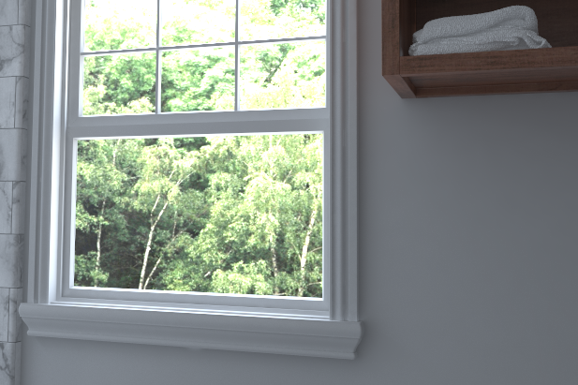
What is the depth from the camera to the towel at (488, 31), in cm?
191.0
